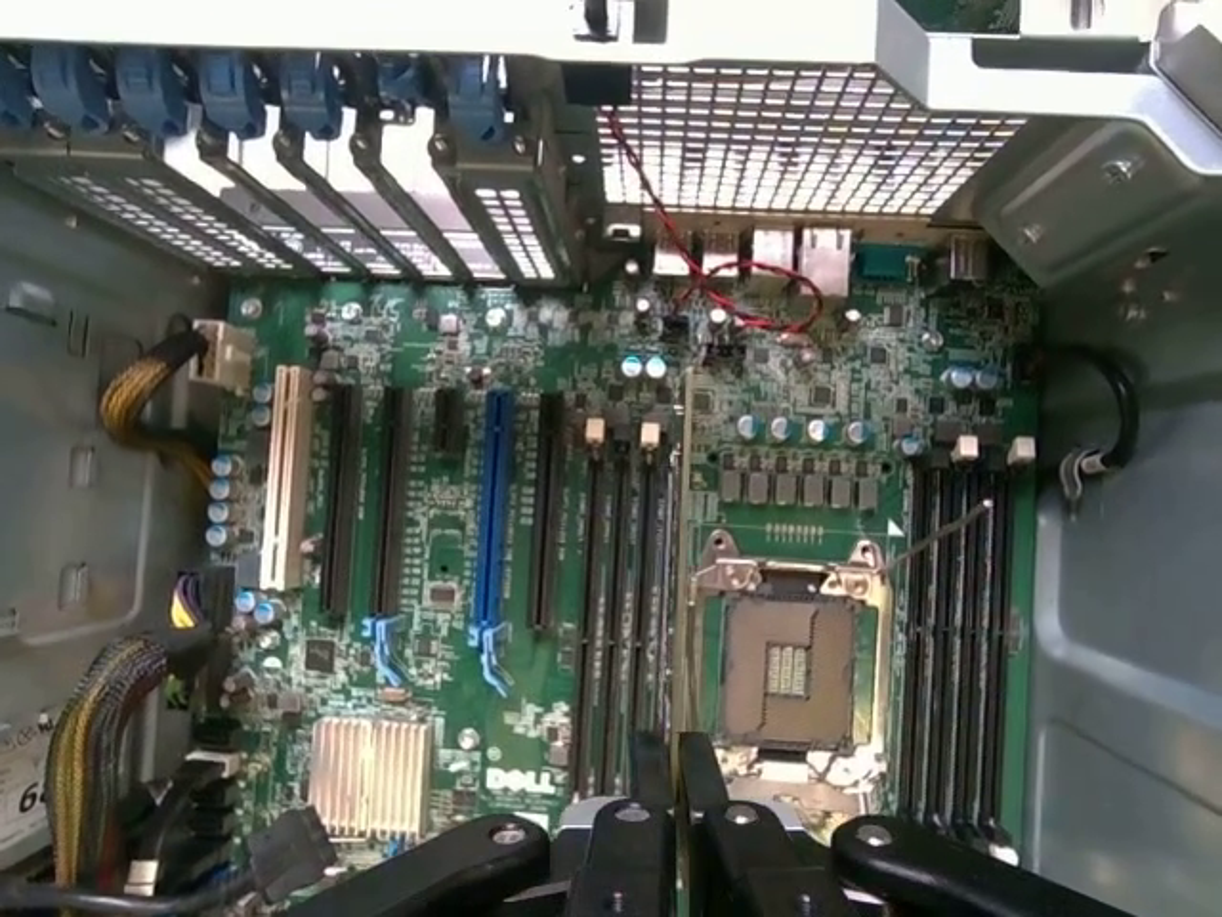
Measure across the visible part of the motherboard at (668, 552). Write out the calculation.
True size: about 31.0 cm
Edges: (237, 573), (1032, 536)
Apparent size = sqrt((1032 - 237)^2 + (573 - 536)^2) = 796 px
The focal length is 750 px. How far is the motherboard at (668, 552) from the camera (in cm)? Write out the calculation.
Distance from the camera = focal length * true size / apparent size = 750 * 31.0 / 796 = 29.2 cm
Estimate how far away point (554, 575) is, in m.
0.294
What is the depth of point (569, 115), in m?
0.198
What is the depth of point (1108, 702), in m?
0.238
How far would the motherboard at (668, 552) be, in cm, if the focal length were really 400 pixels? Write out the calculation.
Distance from the camera = focal length * true size / apparent size = 400 * 31.0 / 796 = 15.6 cm
